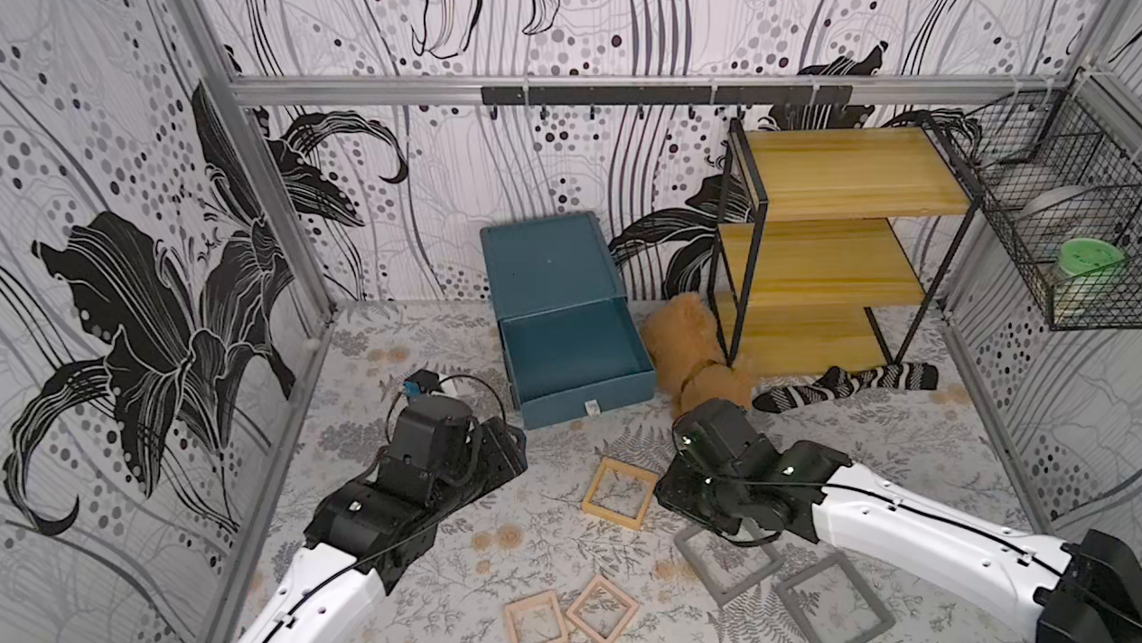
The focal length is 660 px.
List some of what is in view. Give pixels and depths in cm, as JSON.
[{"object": "striped sock", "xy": [833, 382], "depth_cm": 109.9}, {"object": "green lidded cup", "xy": [1086, 281], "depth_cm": 82.2}, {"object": "yellow wooden shelf rack", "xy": [833, 248], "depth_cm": 108.5}, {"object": "black wire basket", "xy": [1109, 226], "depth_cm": 90.5}]
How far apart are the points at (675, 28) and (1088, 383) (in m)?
0.762
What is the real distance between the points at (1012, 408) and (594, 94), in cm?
84.9
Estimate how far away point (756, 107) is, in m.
0.981
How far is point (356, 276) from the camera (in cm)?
123.0
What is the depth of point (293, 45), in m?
0.905
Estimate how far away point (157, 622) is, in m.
0.833
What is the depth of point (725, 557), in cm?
92.1
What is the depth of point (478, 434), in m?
0.679
